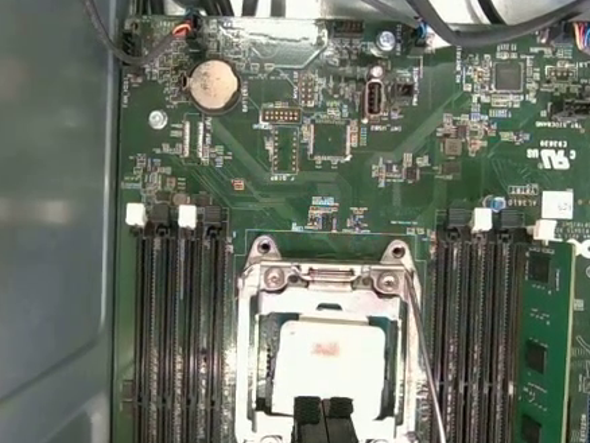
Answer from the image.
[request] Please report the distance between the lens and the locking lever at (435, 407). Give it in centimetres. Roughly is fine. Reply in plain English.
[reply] Looking through the camera, the locking lever at (435, 407) is about 22 centimetres away.
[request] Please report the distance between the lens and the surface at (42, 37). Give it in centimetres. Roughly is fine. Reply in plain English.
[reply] Looking through the camera, the surface at (42, 37) is about 16 centimetres away.
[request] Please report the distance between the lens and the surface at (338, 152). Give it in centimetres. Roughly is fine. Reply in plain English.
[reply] Looking through the camera, the surface at (338, 152) is about 22 centimetres away.
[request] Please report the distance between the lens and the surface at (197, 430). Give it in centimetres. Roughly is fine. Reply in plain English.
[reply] Looking through the camera, the surface at (197, 430) is about 22 centimetres away.
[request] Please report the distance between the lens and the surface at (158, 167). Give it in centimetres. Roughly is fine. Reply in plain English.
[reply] Looking through the camera, the surface at (158, 167) is about 22 centimetres away.
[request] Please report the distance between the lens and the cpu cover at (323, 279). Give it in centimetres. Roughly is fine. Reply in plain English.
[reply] Looking through the camera, the cpu cover at (323, 279) is about 22 centimetres away.
